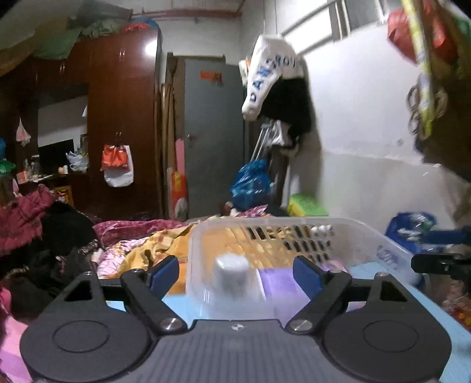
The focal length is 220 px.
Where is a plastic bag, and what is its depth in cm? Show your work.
Location: (250, 188)
Endpoints: (230, 189), (270, 180)
Apparent size = √((270 − 230)² + (189 − 180)²) = 41 px
Actual size ≈ 31.3 cm
Distance = focal length × actual size ÷ apparent size = 220 × 31.3 ÷ 41 = 168.0 cm
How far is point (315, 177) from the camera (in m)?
1.32
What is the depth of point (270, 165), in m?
1.79
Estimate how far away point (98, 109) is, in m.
1.78
